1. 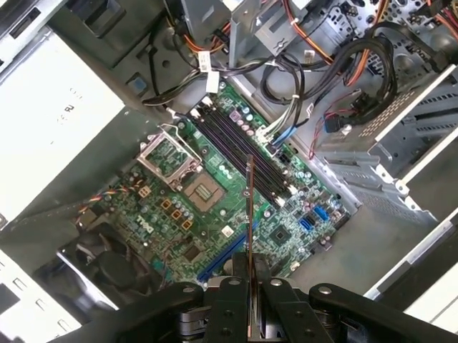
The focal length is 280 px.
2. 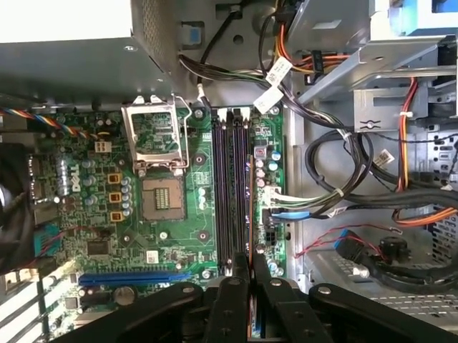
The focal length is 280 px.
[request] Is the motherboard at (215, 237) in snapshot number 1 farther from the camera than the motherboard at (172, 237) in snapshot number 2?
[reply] Yes
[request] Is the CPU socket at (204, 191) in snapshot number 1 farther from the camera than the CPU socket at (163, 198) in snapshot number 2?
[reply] Yes
